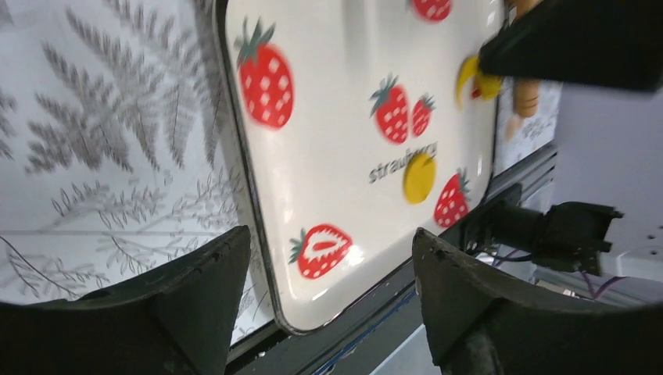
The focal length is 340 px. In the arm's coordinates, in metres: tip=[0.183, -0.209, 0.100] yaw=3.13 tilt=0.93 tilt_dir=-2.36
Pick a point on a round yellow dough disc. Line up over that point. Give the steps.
Round yellow dough disc: at (422, 167)
Spot straight below the gripper: (231, 193)
Gap right in the picture ~ 0.205 m
Gap up in the picture ~ -0.010 m (measured parallel to the ground, though from here the point appears above the landing spot)
Picture right, in the arm's axes = (cos(yaw), sin(yaw)) = (cos(3.13), sin(3.13)) = (-1.000, 0.012)
Picture up, in the arm's axes = (-sin(yaw), cos(yaw)) = (-0.012, -1.000)
Move = gap right * picture right + gap up * picture up = 0.205 * (-1.000, 0.012) + (-0.010) * (-0.012, -1.000) = (-0.205, 0.012) m
Target = tip + move = (0.183, -0.209) + (-0.205, 0.012) = (-0.022, -0.197) m
Length of the move = sqrt((-0.205)**2 + 0.012**2) = 0.205 m
Lined up to begin with (within 0.02 m)? 0.205 >= 0.02, so no
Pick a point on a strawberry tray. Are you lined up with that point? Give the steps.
Strawberry tray: at (369, 148)
Spot straight below the gripper: (231, 193)
Gap right in the picture ~ 0.126 m
Gap up in the picture ~ 0.017 m
Picture right, in the arm's axes = (cos(yaw), sin(yaw)) = (cos(3.13), sin(3.13)) = (-1.000, 0.012)
Picture up, in the arm's axes = (-sin(yaw), cos(yaw)) = (-0.012, -1.000)
Move = gap right * picture right + gap up * picture up = 0.126 * (-1.000, 0.012) + 0.017 * (-0.012, -1.000) = (-0.126, -0.015) m
Target = tip + move = (0.183, -0.209) + (-0.126, -0.015) = (0.057, -0.224) m
Length of the move = sqrt((-0.126)**2 + (-0.015)**2) = 0.127 m
Lined up (within 0.02 m)? 0.127 >= 0.02, so no
